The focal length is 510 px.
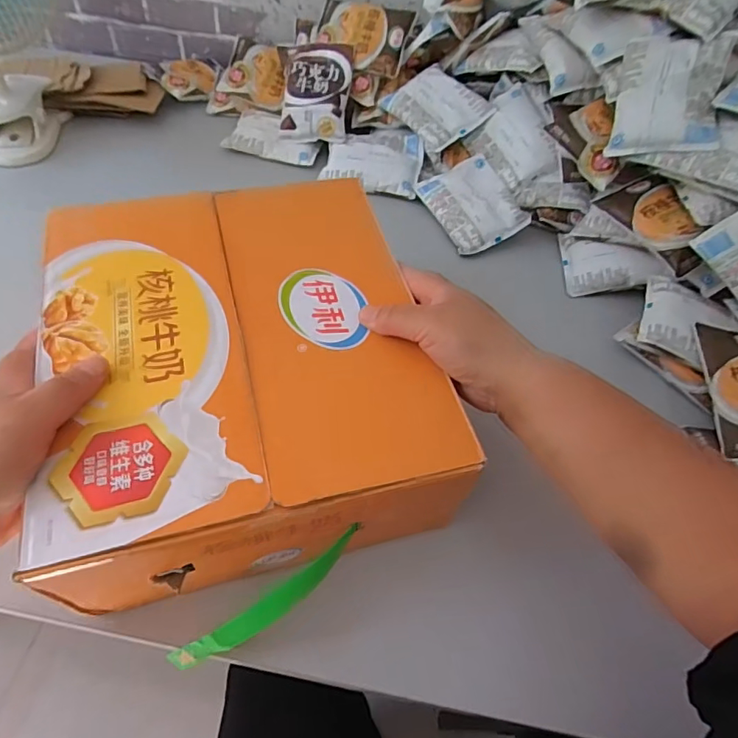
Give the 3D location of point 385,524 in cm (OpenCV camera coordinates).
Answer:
(1.1, 10.8, 35.3)

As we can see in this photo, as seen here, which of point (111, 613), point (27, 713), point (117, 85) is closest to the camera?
point (111, 613)

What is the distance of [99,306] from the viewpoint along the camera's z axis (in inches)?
14.47

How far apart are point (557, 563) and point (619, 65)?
505 millimetres

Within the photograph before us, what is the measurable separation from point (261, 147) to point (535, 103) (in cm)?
35.3

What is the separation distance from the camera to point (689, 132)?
1.626 feet

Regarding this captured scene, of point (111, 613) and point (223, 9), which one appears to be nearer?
point (111, 613)

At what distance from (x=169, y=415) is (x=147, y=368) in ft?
0.138

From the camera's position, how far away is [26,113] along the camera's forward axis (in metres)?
0.635

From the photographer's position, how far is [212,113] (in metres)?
0.734

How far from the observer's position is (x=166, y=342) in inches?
13.99

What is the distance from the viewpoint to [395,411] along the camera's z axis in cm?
34.2

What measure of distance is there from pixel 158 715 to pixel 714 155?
4.084 ft

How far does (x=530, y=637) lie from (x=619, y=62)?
560 millimetres

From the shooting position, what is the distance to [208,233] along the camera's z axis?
422 mm

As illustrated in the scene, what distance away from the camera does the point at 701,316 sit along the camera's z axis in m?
0.492

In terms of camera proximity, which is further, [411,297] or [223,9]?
[223,9]

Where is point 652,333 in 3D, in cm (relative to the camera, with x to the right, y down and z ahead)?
(26.3, -3.3, 48.0)

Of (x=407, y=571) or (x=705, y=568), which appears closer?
(x=705, y=568)

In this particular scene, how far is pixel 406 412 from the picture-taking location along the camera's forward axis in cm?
34.2

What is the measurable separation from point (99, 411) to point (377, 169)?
467mm

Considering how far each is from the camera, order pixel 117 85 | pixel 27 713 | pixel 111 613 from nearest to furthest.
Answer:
1. pixel 111 613
2. pixel 117 85
3. pixel 27 713

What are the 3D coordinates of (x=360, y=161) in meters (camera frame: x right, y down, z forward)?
(-0.011, -0.264, 0.653)
